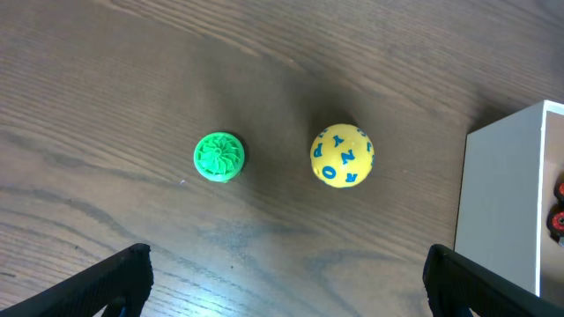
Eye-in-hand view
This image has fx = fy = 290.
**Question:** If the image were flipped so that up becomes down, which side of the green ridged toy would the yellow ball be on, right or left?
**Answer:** right

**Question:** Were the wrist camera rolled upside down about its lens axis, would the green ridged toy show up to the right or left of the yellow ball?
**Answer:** right

